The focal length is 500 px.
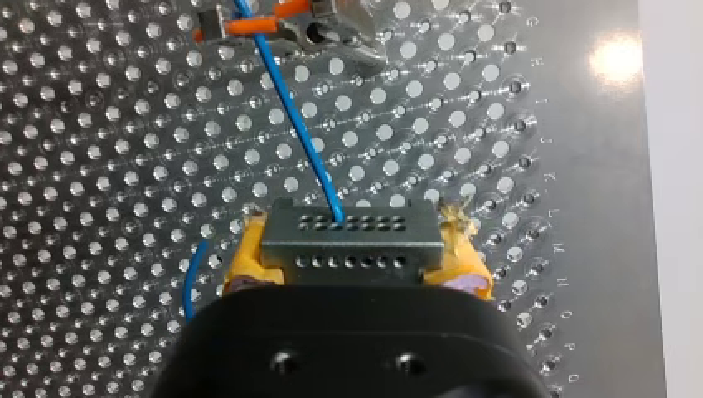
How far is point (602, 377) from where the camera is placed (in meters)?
0.32

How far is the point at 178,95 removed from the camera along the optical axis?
0.30 meters

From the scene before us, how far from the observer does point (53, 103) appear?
0.31 metres

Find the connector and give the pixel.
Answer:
[350,241]

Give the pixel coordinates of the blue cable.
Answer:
(290,108)

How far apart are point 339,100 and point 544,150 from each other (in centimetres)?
12.3

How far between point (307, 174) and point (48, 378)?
0.811 ft

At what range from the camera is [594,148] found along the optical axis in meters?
0.29

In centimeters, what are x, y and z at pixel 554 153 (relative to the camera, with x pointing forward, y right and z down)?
(29.0, 11.7, -3.4)

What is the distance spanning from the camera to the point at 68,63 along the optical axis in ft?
0.99

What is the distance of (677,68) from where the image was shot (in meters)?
0.28

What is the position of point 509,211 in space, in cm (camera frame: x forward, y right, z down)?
(30.3, 9.5, -0.1)

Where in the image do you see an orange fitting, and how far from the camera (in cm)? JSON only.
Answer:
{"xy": [249, 27], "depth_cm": 11.9}

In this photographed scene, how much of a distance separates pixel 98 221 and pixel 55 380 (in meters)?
0.13

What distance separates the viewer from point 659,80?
279 millimetres

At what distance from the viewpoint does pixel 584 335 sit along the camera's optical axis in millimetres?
312

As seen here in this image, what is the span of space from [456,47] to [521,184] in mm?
89
